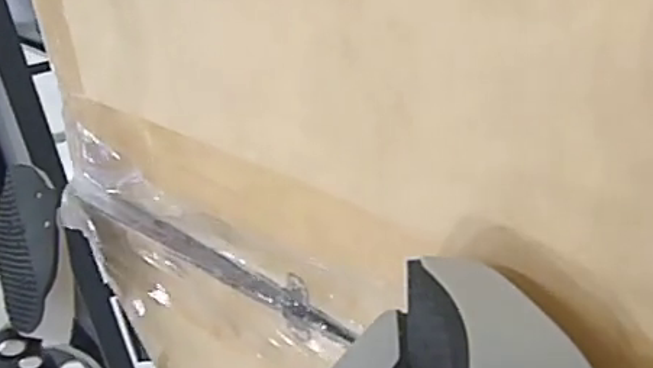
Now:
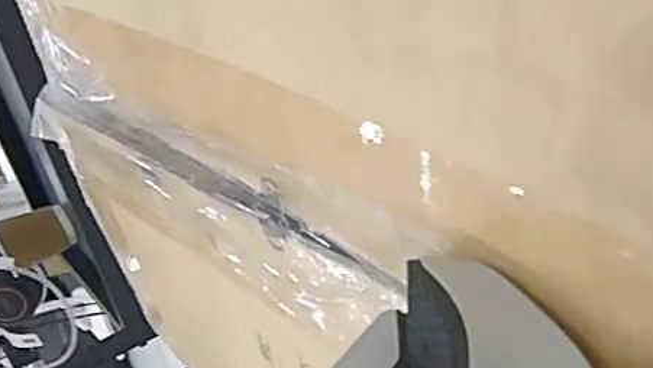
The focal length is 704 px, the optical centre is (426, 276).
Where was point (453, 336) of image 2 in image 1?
on the gripper
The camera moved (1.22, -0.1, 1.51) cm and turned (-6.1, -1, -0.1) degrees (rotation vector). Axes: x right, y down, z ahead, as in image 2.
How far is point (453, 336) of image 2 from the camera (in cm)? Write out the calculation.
Same point in image 1: it moves with the camera, so can't triangulate
Estimated depth ~ 10.0 cm
